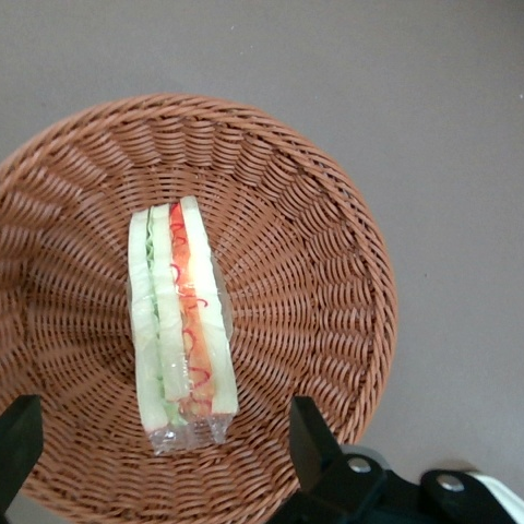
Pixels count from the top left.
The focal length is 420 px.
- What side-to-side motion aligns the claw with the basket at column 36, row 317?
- left 10.7 cm
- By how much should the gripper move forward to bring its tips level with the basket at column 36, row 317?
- 14.6 cm
